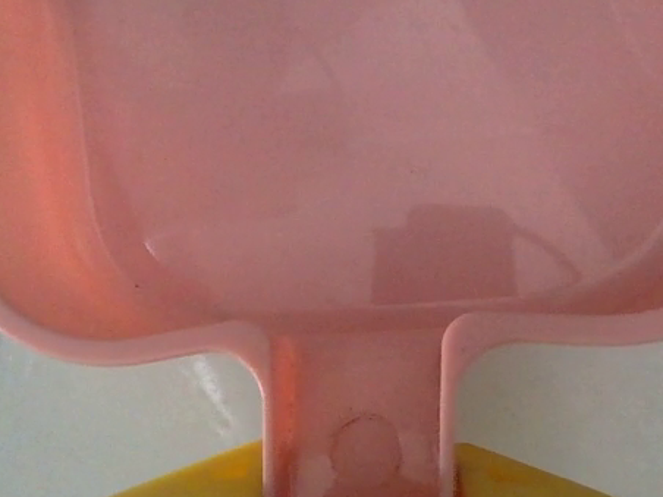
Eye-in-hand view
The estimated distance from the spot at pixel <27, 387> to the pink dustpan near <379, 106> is 99 millimetres.
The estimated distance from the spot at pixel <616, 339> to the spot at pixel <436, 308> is 44 millimetres.
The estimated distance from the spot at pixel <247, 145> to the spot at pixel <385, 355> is 61 millimetres.
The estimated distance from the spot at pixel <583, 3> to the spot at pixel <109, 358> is 107 millimetres.
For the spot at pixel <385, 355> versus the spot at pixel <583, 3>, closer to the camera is the spot at pixel <385, 355>.
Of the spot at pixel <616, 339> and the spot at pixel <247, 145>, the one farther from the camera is the spot at pixel <247, 145>.
